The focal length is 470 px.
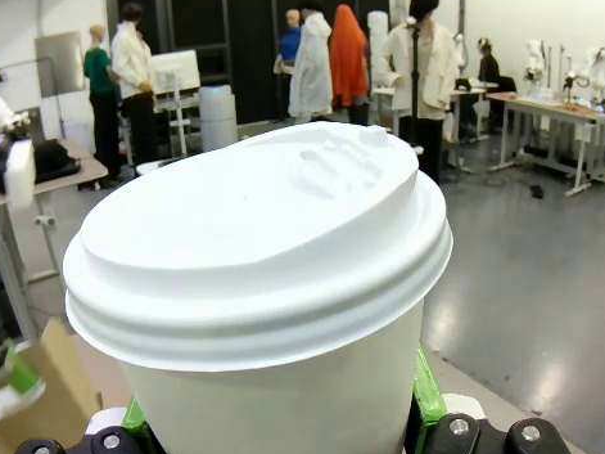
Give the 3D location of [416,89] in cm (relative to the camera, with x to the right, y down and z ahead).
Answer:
(77.6, -92.7, 301.4)

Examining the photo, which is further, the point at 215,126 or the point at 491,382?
the point at 215,126

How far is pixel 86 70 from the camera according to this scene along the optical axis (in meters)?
4.309

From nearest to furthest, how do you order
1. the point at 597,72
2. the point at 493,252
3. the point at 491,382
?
the point at 491,382, the point at 493,252, the point at 597,72

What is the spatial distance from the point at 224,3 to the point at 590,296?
6133 millimetres

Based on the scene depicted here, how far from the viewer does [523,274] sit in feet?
8.894

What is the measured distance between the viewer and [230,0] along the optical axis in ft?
21.008

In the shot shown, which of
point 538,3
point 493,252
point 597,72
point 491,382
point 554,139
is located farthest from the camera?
point 538,3

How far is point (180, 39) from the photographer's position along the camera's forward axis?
20.475 feet

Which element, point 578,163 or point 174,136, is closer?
point 578,163

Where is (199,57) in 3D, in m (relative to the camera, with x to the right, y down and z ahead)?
(-1.479, -2.499, 6.463)

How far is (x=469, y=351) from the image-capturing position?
209.4 cm

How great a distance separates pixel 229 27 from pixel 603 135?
525.2 centimetres

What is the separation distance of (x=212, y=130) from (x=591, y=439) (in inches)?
167.48

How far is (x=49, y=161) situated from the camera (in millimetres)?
1878

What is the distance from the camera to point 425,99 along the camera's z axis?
303.4 cm

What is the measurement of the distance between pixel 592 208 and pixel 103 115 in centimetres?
481.2

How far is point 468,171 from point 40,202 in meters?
4.040

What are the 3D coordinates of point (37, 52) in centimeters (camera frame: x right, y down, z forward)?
(-351.4, -239.7, 529.9)

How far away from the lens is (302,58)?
3.600 meters

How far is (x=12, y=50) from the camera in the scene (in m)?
5.085

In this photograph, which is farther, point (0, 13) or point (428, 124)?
point (0, 13)

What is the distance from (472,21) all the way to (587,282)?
5.195 meters
